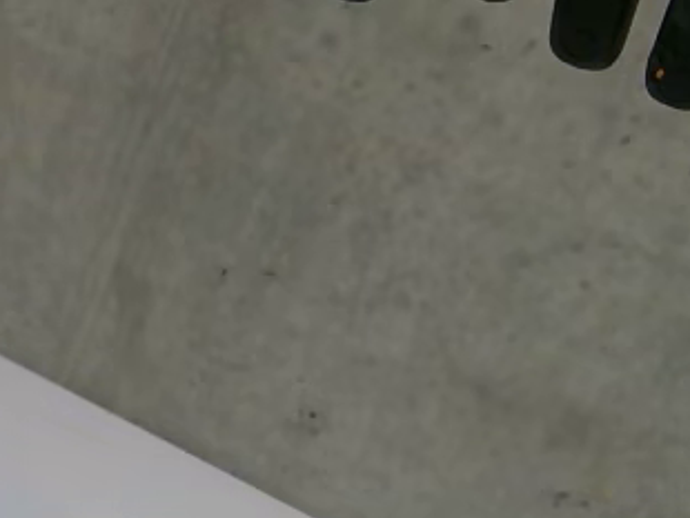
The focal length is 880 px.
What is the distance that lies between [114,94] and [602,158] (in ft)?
1.259

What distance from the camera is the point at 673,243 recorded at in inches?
24.82

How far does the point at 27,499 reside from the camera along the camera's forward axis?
1.901 feet

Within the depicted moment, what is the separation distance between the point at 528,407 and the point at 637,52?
0.268m

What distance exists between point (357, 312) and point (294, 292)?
5.2cm

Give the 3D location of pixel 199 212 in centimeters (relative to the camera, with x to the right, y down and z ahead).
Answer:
(-11.8, -3.7, 70.8)

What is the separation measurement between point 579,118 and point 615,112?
0.081 ft

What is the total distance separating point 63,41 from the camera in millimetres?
720

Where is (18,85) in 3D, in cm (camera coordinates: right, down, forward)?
(-27.3, -14.5, 73.3)

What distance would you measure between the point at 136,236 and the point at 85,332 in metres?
0.096

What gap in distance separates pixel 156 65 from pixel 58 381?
28.0cm

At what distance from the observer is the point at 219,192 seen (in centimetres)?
70.2

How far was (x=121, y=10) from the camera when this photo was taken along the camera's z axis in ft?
2.320

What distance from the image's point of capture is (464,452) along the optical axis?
2.225 feet

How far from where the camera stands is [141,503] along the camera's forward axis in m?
0.627

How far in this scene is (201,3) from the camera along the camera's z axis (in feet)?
2.271

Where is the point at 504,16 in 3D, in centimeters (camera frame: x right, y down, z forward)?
(11.4, -17.3, 64.2)

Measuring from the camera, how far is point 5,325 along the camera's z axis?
75.4 centimetres
